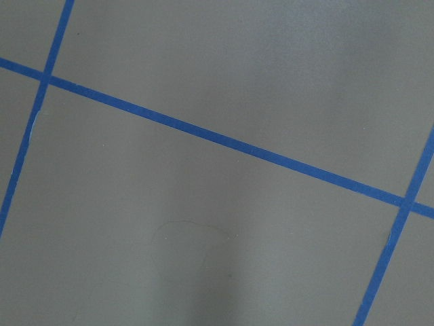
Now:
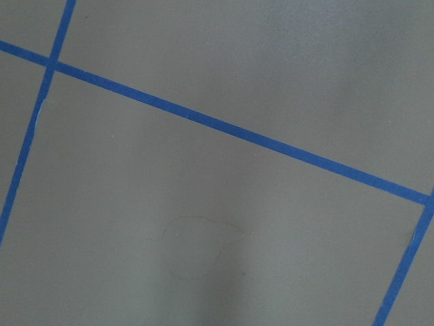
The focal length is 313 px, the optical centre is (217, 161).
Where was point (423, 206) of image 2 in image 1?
[398, 208]
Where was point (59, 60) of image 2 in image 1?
[52, 74]
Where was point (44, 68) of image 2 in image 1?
[38, 82]
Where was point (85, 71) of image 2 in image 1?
[77, 84]
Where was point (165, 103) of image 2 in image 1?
[154, 114]
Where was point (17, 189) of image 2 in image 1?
[12, 197]
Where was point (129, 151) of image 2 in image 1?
[120, 159]
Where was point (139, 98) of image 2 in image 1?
[129, 109]
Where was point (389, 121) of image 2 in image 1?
[364, 128]
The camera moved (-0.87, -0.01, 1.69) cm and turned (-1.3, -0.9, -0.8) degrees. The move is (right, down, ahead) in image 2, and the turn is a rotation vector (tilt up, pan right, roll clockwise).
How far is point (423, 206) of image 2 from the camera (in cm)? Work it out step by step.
Match in image 1: (398, 208)
Lens distortion: small
With the camera's turn undone = (398, 208) rotated by (1.3, 0.9, 0.8) degrees = (403, 204)
Shift in x = 403 - 423 = -20 px
Pixels from centre = 403 - 217 = 186 px
Depth = (focal length * move right - pixels from centre * move ahead) / shift = (313 * (-0.87) - 186 * 1.69) / (-20) = (-272.31 - 314.34) / (-20) = -586.65 / (-20) = 29.3 cm
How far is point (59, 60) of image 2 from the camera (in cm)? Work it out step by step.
Match in image 1: (52, 74)
Lens distortion: small
With the camera's turn undone = (52, 74) rotated by (1.3, 0.9, 0.8) degrees = (58, 65)
Shift in y = 65 - 60 = 5 px, too small to triangulate
Depth by eye: about 32.5 cm
